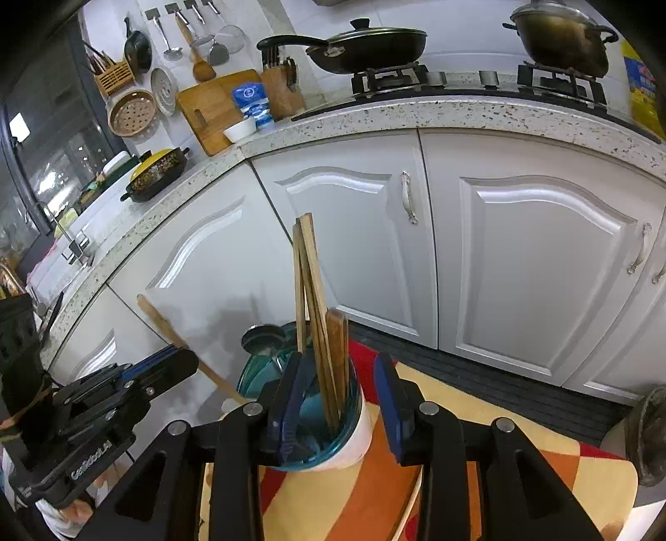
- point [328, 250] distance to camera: 70.9 cm
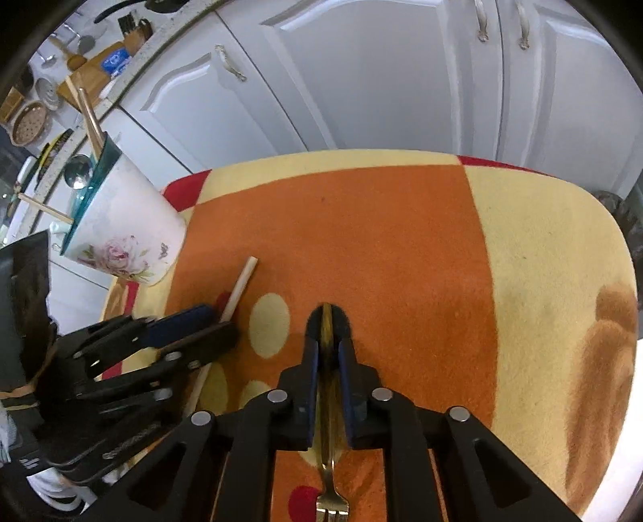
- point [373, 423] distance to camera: 6.9 cm
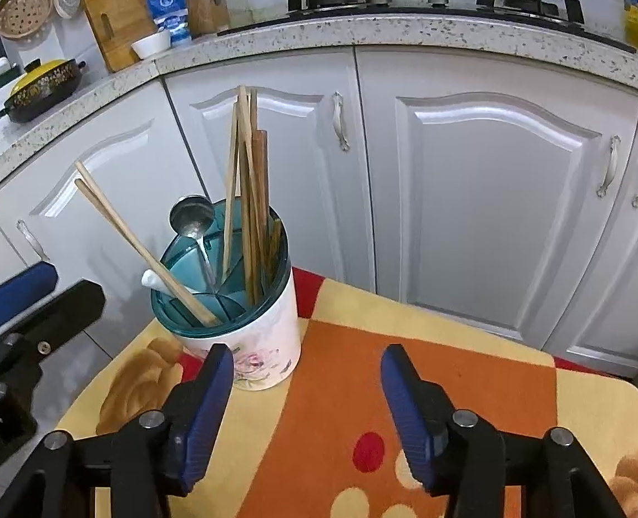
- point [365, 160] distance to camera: 58.0 cm
